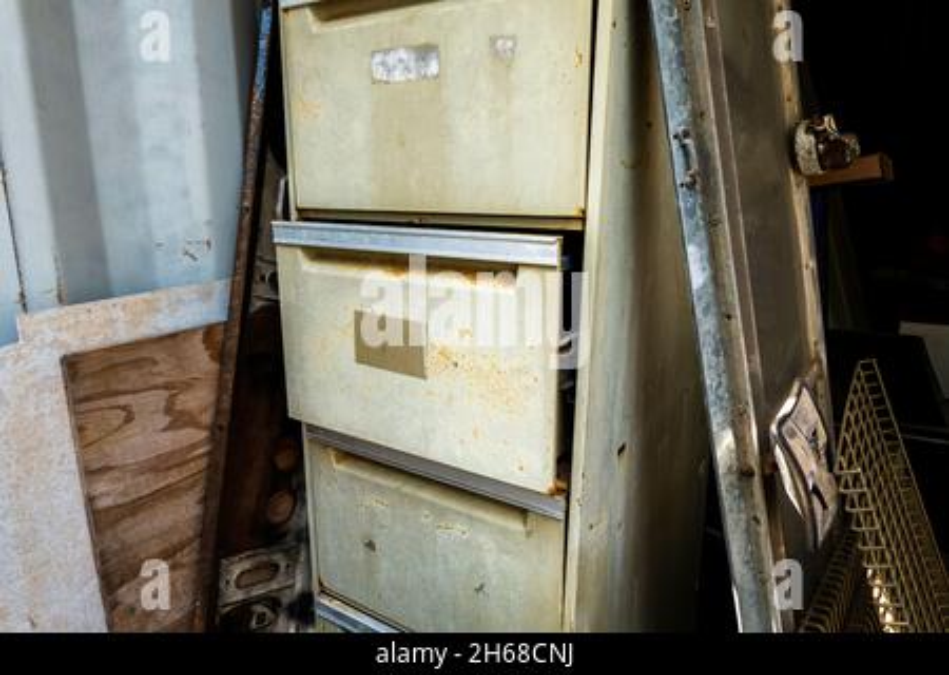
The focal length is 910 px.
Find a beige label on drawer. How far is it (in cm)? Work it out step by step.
Location: (391, 344)
Opposite edges: (355, 325), (427, 372)
Apparent size = √((427 - 355)² + (372 - 325)²) = 86 px
Actual size ≈ 12.2 cm
Depth = focal length · actual size / apparent size = 910 · 12.2 / 86 = 129.1 cm
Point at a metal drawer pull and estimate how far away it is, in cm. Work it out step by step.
Location: (424, 243)
Opposite edges: (275, 233), (559, 252)
Apparent size = √((559 - 275)² + (252 - 233)²) = 285 px
Actual size ≈ 37.8 cm
Depth = focal length · actual size / apparent size = 910 · 37.8 / 285 = 120.7 cm
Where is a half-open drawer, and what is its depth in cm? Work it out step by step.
Location: (429, 342)
Opposite edges: (279, 266), (559, 410)
Apparent size = √((559 - 279)² + (410 - 266)²) = 315 px
Actual size ≈ 43.7 cm
Depth = focal length · actual size / apparent size = 910 · 43.7 / 315 = 126.2 cm
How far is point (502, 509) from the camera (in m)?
1.294
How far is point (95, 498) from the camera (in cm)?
137.3
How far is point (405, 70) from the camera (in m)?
1.231
